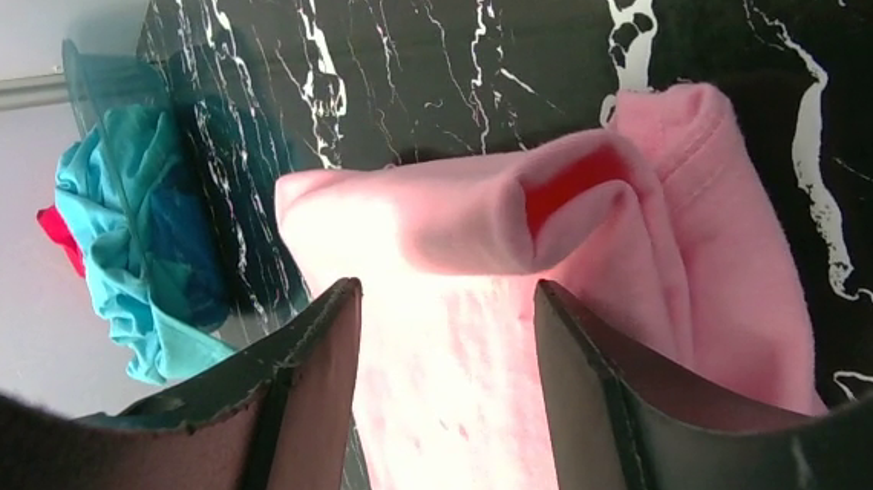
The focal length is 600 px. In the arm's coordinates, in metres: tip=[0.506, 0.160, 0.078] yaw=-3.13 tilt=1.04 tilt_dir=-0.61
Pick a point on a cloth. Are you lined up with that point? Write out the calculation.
Cloth: pixel (647, 215)
Where the gripper would land if lowered vertically: (617, 235)
Offset right in the image: about 0.033 m
Offset up in the image: about 0.023 m
Image right, in the arm's axes = (cos(yaw), sin(yaw)) = (cos(-3.13), sin(-3.13)) = (-1.000, -0.012)
Image up, in the arm's axes = (-sin(yaw), cos(yaw)) = (0.012, -1.000)
Move = offset right * image right + offset up * image up = 0.033 * (-1.000, -0.012) + 0.023 * (0.012, -1.000) = (-0.033, -0.023) m
Target = tip + move = (0.506, 0.160) + (-0.033, -0.023) = (0.473, 0.137) m
Distance to move = sqrt((-0.033)^2 + (-0.023)^2) = 0.040 m
Lined up (within 0.02 m)? 0.040 >= 0.02, so no
